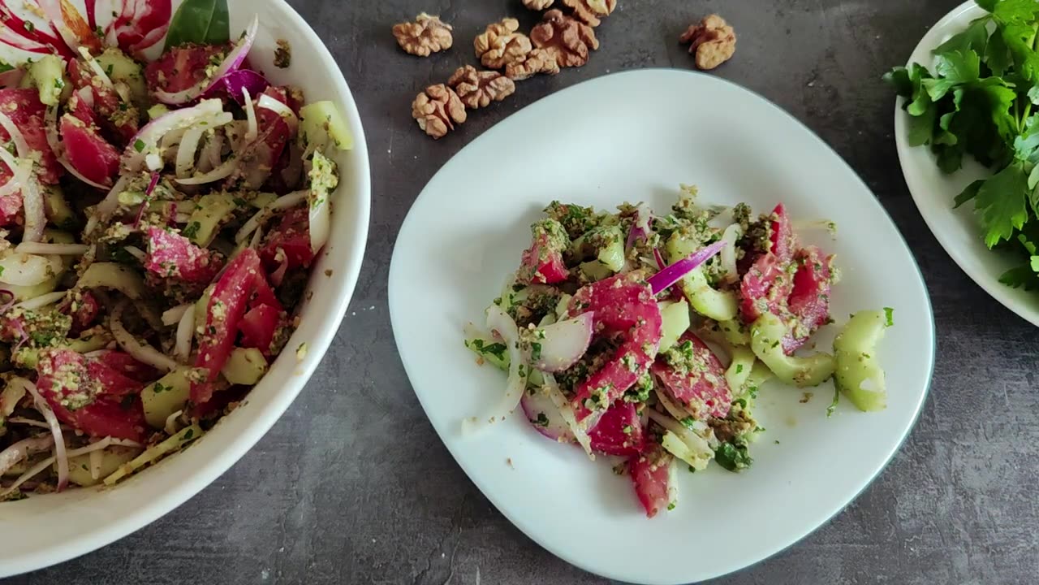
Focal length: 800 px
| gripper opening for the cucumber slice at pixel <861, 361> | 17 millimetres |
| camera-to-cucumber slice at pixel <861, 361> distance | 322 millimetres |
| the shelled walnut at pixel <480, 86> measured width | 17 millimetres |
